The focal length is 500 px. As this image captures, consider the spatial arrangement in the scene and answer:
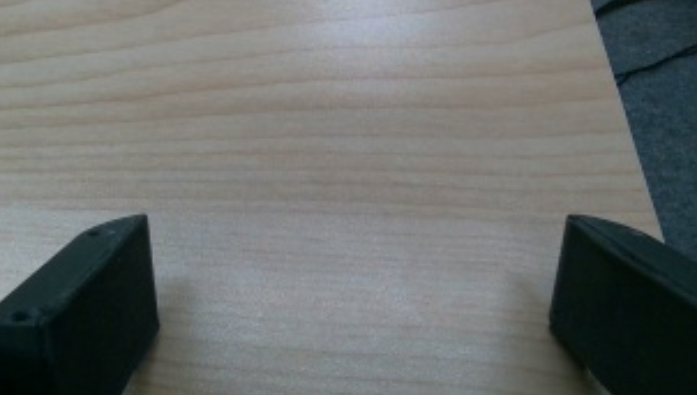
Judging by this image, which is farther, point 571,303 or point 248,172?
point 248,172

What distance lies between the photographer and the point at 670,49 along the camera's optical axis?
3.671ft

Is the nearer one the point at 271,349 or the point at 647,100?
the point at 271,349

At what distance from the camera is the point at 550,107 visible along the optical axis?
0.438 feet

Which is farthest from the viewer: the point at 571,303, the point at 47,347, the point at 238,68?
the point at 238,68

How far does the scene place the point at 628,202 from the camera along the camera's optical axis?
12.0 centimetres

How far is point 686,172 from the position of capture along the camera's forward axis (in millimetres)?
960

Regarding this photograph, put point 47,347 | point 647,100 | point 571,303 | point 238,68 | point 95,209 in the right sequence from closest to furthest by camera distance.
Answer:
point 47,347
point 571,303
point 95,209
point 238,68
point 647,100

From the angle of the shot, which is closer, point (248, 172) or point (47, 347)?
point (47, 347)

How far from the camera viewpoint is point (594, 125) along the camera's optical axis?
13.1cm

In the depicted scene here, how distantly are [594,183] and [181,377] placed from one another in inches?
4.00

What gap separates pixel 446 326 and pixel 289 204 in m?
0.043

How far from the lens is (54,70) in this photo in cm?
13.1

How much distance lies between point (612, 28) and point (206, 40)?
1222 mm

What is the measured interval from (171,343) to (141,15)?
9.7 cm

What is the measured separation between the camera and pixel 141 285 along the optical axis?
0.260 ft

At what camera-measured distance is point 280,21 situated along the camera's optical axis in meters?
0.144

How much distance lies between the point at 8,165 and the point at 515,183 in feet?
0.397

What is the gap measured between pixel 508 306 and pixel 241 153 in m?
0.069

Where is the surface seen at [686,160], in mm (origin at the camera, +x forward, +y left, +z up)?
(973, -624, 68)

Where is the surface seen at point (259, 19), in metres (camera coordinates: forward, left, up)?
(0.144, 0.026, 0.051)

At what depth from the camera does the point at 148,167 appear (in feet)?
0.384

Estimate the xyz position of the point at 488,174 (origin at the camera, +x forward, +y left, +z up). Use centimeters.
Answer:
(12.2, -3.3, 0.5)
